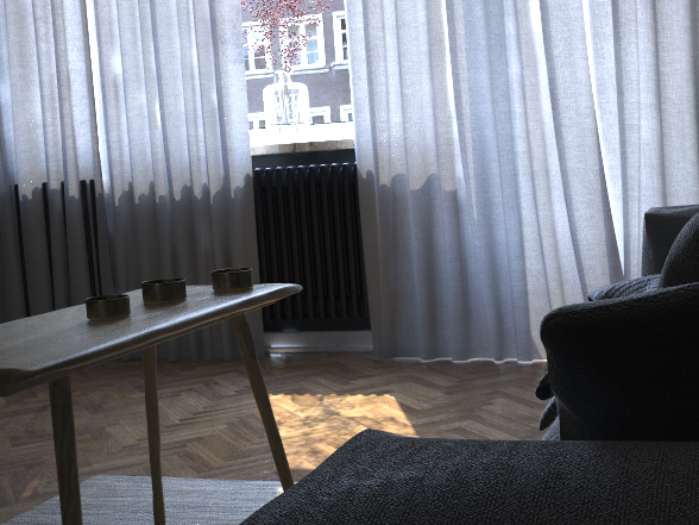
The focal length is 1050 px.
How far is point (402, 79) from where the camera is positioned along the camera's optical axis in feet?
12.4

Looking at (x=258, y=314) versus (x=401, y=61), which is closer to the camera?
(x=401, y=61)

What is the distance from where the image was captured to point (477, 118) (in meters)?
3.71

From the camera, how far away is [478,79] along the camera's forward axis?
12.2 ft

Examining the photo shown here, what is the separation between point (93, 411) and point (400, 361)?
110 centimetres

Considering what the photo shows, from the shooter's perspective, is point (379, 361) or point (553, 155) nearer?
point (553, 155)

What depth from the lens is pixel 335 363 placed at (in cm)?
398

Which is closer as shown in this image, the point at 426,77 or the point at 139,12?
the point at 426,77

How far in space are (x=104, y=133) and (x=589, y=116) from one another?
6.40 feet

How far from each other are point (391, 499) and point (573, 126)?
3174 millimetres

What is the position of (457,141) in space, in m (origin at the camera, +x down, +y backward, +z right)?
(-0.44, -3.78, 0.39)

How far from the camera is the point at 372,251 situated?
156 inches

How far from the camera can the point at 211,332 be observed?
422 cm

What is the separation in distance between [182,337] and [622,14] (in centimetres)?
212

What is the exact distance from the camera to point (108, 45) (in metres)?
4.22

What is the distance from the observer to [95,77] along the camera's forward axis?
4294mm

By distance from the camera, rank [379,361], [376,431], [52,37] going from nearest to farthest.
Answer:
[376,431] < [379,361] < [52,37]

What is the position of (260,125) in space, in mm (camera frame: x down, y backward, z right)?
(-580, -4494, -373)

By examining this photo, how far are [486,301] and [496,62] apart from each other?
85 cm

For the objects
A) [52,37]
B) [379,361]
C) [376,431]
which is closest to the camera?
[376,431]

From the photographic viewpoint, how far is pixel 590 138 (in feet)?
11.7

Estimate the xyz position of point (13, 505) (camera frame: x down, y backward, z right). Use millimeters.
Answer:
(569, -2569, -786)

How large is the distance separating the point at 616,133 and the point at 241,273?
210 centimetres
